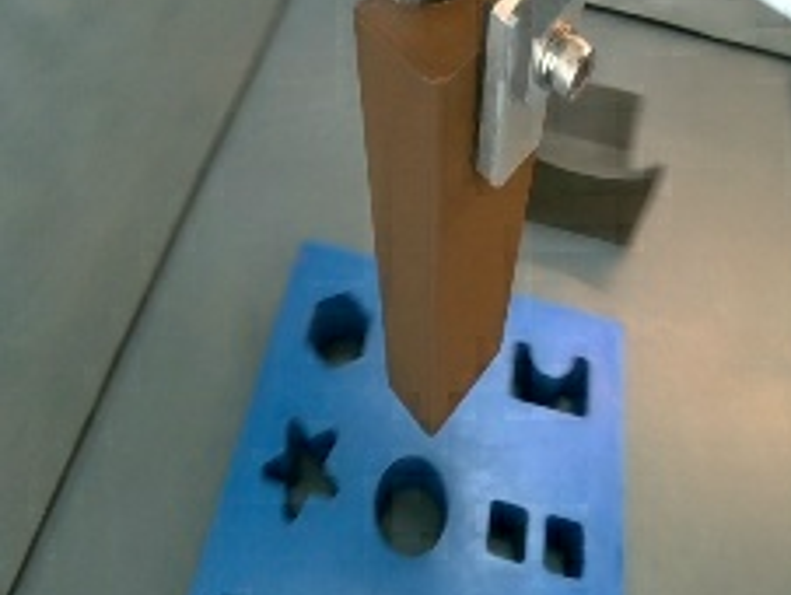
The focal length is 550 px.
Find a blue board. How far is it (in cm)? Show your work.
Location: (519, 488)
Opposite edges: (236, 458), (621, 458)
Span in pixels = 621 - 236 = 385 px
Real span ~ 22.9 cm
Depth = focal length * real span / span in pixels = 550 * 22.9 / 385 = 32.7 cm
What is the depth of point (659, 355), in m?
0.418
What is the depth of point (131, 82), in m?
0.379
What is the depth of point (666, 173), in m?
0.500
